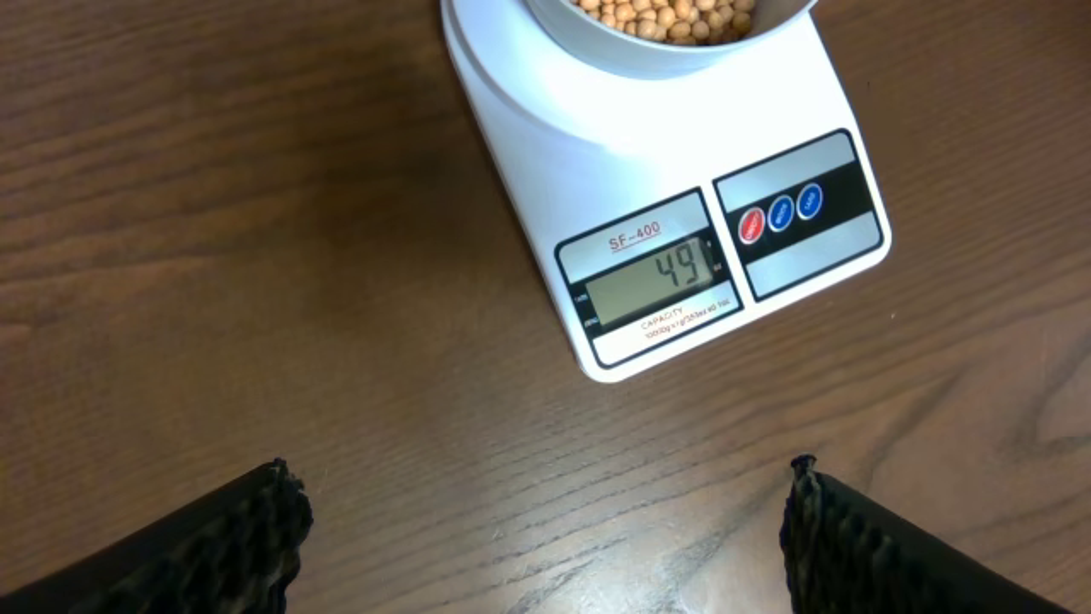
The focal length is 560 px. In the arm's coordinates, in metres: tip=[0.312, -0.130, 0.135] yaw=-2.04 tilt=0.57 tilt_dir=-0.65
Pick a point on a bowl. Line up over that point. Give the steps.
Bowl: at (638, 58)
Spot straight below the gripper: (507, 420)
Error right in the image ≈ 0.035 m
Error up in the image ≈ 0.120 m
Image right, in the arm's axes = (cos(yaw), sin(yaw)) = (cos(-2.04), sin(-2.04)) = (-0.452, -0.892)
Image up, in the arm's axes = (-sin(yaw), cos(yaw)) = (0.892, -0.452)
Move = error right × image right + error up × image up = 0.035 × (-0.452, -0.892) + 0.120 × (0.892, -0.452) = (0.091, -0.085) m
Goal = tip + move = (0.312, -0.130) + (0.091, -0.085) = (0.403, -0.215) m
Length of the move = √(0.091² + (-0.085)²) = 0.125 m
Lined up to begin with (within 0.02 m)? 0.125 ≥ 0.02, so no
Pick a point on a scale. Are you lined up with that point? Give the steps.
Scale: at (691, 186)
Spot straight below the gripper: (507, 420)
Error right in the image ≈ 0.071 m
Error up in the image ≈ 0.098 m
Image right, in the arm's axes = (cos(yaw), sin(yaw)) = (cos(-2.04), sin(-2.04)) = (-0.452, -0.892)
Image up, in the arm's axes = (-sin(yaw), cos(yaw)) = (0.892, -0.452)
Move = error right × image right + error up × image up = 0.071 × (-0.452, -0.892) + 0.098 × (0.892, -0.452) = (0.055, -0.108) m
Goal = tip + move = (0.312, -0.130) + (0.055, -0.108) = (0.367, -0.238) m
Length of the move = √(0.055² + (-0.108)²) = 0.121 m
Lined up (within 0.02 m)? 0.121 ≥ 0.02, so no
